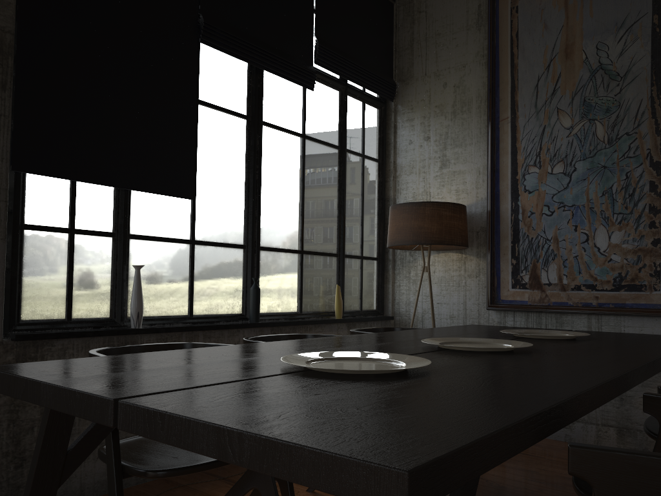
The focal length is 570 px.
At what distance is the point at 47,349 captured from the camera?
3231mm

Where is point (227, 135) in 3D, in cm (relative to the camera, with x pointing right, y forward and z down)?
(-80, 442, -101)

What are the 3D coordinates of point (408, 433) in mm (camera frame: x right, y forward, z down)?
(148, 1086, 316)

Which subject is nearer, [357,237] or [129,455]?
[129,455]

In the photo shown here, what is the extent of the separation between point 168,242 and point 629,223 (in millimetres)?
3602

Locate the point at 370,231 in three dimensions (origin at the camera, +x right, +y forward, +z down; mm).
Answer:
(410, 5909, -361)

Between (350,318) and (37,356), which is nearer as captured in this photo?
(37,356)

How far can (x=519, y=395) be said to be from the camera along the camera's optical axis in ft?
4.92

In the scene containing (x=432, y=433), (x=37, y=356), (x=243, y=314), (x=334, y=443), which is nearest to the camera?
(x=334, y=443)

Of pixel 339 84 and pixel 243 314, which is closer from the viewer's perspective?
pixel 243 314

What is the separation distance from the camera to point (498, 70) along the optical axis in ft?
17.6

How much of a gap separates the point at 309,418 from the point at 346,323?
4.22 metres

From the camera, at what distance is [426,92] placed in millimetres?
5911

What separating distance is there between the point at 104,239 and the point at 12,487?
1489mm

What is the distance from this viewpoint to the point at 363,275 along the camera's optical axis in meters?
5.80

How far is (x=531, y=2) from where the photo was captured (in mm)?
5192

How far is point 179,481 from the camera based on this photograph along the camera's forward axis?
12.3ft

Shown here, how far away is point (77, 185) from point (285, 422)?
2858 millimetres

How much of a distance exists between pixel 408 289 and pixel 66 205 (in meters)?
3.52

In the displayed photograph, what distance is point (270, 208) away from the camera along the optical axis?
4782 mm

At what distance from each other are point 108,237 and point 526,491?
312 cm

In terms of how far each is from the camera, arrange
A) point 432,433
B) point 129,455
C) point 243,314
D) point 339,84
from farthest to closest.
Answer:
point 339,84 → point 243,314 → point 129,455 → point 432,433

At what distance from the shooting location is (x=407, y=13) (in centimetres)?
609
